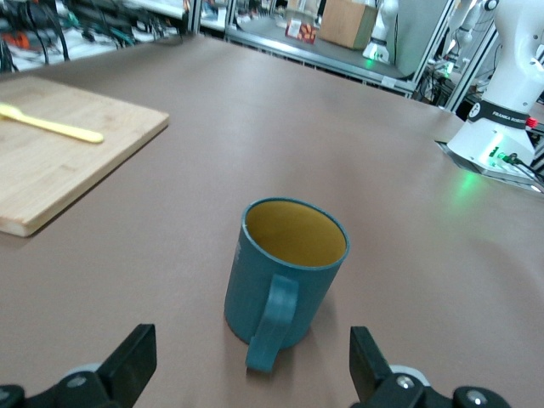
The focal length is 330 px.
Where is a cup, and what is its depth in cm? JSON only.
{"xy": [289, 272], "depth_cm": 21.1}
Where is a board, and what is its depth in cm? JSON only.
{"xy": [60, 153], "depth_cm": 38.2}
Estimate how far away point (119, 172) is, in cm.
41.0
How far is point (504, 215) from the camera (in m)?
0.621
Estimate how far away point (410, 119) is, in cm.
112.0
